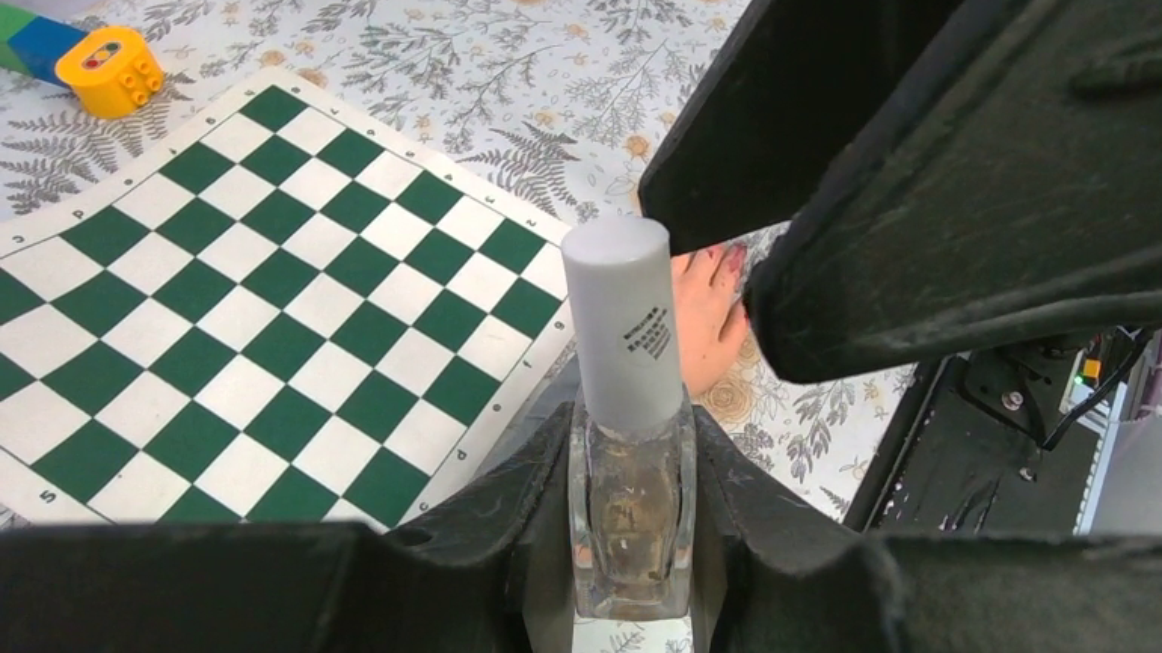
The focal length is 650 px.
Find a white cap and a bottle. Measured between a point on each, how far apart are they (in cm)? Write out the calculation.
White cap: at (614, 248), depth ~ 9.0 cm
Bottle: at (633, 442), depth ~ 10.4 cm
Gap in the image plane ~ 2.9 cm
Depth gap = 10.4 - 9.0 = 1.4 cm
Distance = sqrt(gap in the image plane**2 + depth gap**2) = sqrt(2.9**2 + 1.4**2) = 3.2 cm
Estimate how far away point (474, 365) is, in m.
0.429
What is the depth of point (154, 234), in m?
0.435
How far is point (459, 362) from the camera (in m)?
0.428
